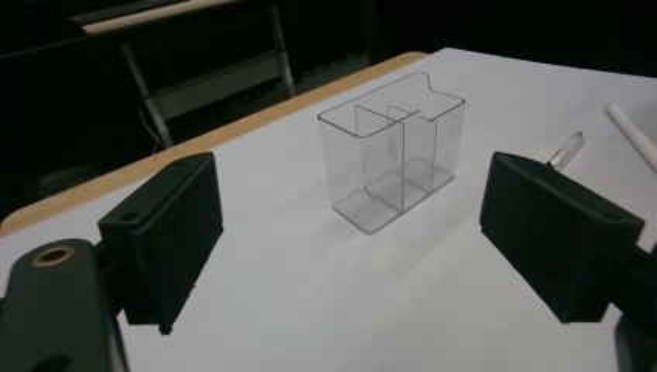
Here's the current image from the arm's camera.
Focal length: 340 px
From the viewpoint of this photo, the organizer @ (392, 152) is 0.27 m away.
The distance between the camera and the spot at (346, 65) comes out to 2.74 m.
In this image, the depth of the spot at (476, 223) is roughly 0.30 m.
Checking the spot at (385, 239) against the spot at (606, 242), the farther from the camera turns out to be the spot at (385, 239).
